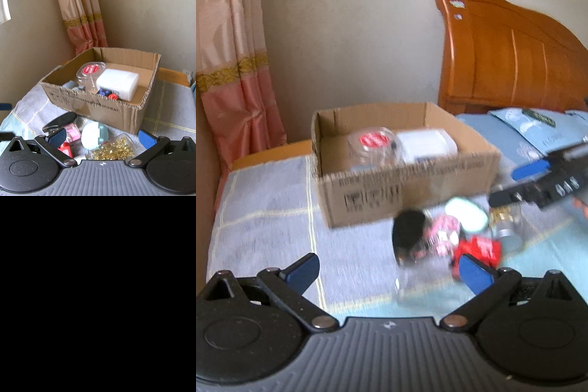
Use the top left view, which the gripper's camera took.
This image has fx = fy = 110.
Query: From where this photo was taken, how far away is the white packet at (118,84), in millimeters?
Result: That's 229 mm.
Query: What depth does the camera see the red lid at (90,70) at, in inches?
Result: 11.4 in.
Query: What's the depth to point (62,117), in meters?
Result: Its depth is about 0.247 m.
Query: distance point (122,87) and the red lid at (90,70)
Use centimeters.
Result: Just about 10.7 cm.
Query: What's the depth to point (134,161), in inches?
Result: It's 2.1 in away.
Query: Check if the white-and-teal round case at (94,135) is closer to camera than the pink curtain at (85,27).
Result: Yes
